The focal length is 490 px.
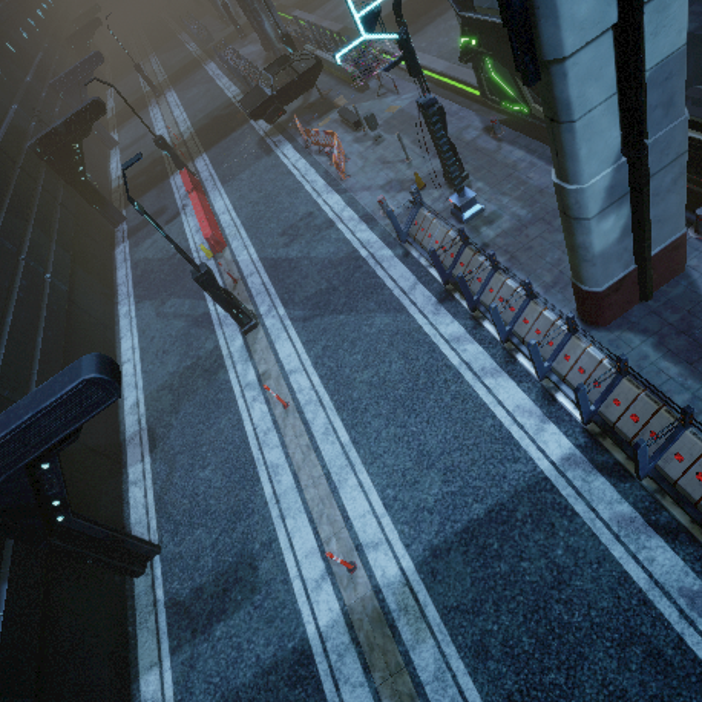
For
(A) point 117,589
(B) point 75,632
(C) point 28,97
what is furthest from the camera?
(C) point 28,97

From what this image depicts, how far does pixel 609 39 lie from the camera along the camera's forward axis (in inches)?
223

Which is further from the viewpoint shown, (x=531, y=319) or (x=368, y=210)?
(x=368, y=210)

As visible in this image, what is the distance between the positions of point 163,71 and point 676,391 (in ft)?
147

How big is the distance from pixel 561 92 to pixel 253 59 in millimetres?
30369

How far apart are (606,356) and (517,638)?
472 centimetres

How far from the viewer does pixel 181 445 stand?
13253 mm

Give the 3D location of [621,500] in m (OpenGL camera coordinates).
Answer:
(4.33, -2.34, -8.02)

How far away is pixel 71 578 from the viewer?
1028 centimetres

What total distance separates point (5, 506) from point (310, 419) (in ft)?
19.3

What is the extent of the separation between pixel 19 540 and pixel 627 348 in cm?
1178

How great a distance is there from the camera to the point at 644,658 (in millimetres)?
6949

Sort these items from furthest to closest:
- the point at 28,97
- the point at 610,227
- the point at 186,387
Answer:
the point at 28,97
the point at 186,387
the point at 610,227

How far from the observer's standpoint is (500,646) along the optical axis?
777 centimetres

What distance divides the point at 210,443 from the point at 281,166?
1234 cm

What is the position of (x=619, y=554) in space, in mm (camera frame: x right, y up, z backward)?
(4079, -3022, -7668)

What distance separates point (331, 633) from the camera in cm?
898

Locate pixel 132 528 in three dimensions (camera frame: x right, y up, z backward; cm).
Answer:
(-526, -419, -1241)

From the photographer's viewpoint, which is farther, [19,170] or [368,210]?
[19,170]

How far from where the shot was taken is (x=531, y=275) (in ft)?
36.7

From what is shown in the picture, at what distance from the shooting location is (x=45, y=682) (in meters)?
8.67

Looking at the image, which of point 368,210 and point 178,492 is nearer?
point 178,492

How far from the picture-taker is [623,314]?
31.7 ft
